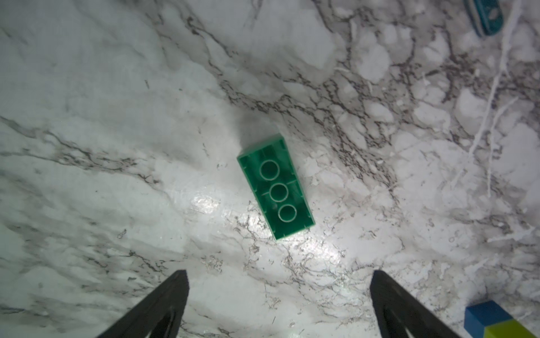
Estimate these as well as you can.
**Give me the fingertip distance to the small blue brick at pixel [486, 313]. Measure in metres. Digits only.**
0.258

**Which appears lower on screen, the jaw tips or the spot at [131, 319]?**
the spot at [131, 319]

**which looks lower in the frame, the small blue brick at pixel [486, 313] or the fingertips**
the small blue brick at pixel [486, 313]

